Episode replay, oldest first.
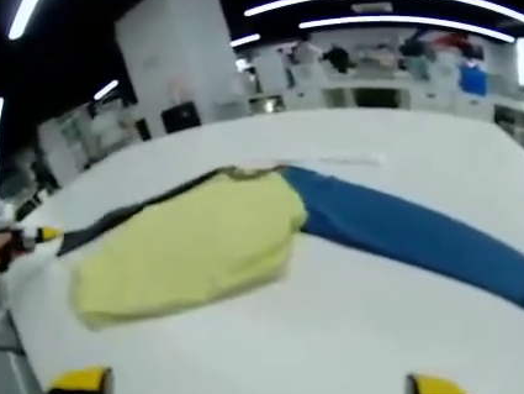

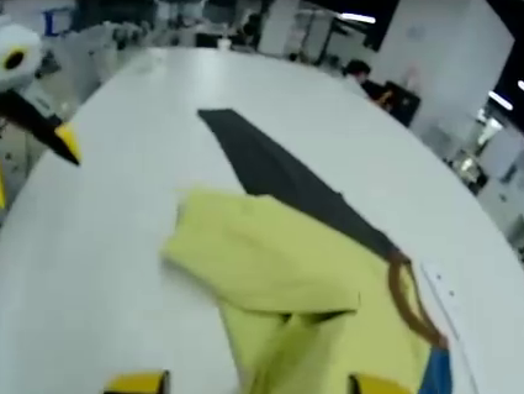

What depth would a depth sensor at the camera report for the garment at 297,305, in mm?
216 mm
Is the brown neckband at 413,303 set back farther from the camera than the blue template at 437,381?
yes
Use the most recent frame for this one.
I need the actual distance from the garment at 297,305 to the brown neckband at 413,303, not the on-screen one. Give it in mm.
163 mm
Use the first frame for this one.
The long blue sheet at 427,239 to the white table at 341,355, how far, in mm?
171 mm
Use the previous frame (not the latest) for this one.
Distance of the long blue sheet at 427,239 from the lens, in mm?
249 mm
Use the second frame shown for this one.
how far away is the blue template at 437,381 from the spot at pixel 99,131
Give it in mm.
617 mm
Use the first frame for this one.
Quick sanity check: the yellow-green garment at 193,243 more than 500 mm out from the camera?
no
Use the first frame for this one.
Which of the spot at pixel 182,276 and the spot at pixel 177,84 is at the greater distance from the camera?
the spot at pixel 177,84
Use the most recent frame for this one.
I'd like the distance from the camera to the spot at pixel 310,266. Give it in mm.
266 mm
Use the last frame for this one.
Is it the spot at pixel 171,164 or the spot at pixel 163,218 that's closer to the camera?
the spot at pixel 163,218
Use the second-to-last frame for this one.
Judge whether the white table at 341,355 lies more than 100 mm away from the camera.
yes
